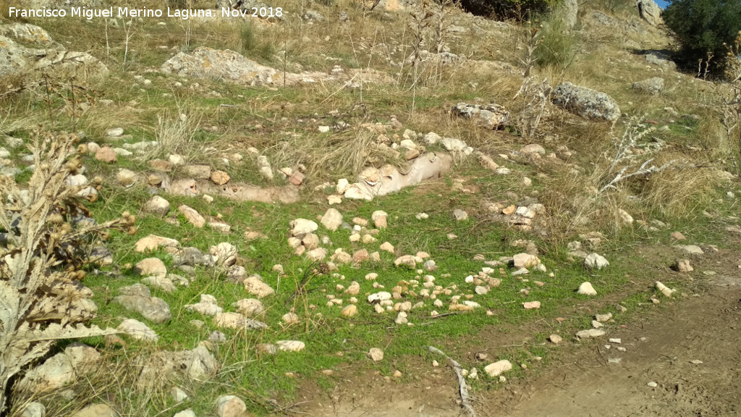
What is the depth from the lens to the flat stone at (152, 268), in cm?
311.7
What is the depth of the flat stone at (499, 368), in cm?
276.4
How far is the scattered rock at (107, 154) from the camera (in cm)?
408.6
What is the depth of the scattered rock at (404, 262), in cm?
376.0
